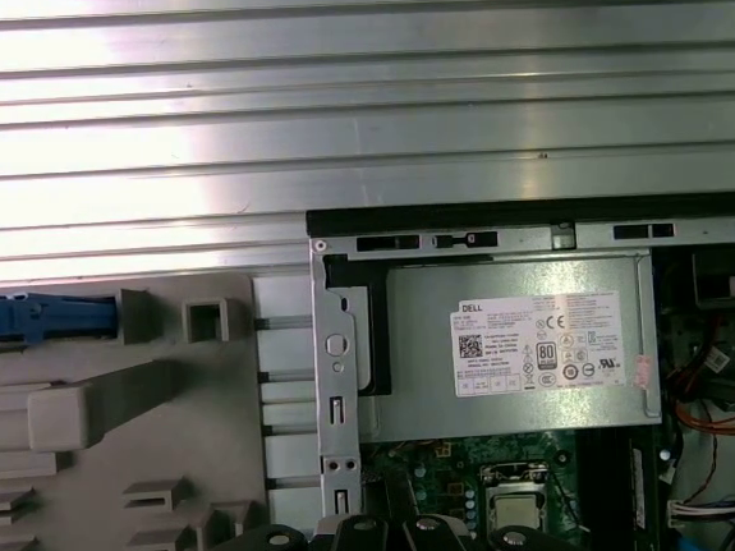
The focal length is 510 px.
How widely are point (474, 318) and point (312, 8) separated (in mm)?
297

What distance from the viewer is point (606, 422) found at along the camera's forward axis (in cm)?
22.5

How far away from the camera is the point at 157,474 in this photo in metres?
0.361

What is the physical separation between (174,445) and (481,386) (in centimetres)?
24.9

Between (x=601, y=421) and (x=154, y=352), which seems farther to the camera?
(x=154, y=352)

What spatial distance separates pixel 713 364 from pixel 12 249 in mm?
505

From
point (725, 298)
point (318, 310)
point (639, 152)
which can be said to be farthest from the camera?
point (639, 152)

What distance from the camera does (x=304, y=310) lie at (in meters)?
0.379

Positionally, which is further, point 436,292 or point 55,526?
point 55,526

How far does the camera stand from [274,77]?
0.390 m

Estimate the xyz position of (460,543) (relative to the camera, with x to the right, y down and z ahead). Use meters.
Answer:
(0.019, 0.055, 0.102)

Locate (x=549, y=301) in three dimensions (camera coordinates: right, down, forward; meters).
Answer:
(0.081, 0.012, 0.227)

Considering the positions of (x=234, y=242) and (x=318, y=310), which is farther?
(x=234, y=242)

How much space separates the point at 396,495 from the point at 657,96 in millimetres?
400

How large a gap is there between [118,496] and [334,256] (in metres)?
0.279

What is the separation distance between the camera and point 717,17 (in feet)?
1.345

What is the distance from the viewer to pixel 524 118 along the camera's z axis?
39.8cm

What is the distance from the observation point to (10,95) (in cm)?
38.0

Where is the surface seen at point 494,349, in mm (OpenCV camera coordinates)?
(56, 33, 224)

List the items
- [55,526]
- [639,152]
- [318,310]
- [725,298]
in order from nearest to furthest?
1. [318,310]
2. [725,298]
3. [55,526]
4. [639,152]

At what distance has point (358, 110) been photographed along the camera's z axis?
1.285 ft

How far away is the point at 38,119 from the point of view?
1.247 feet

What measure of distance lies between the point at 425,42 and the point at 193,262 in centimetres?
24.6
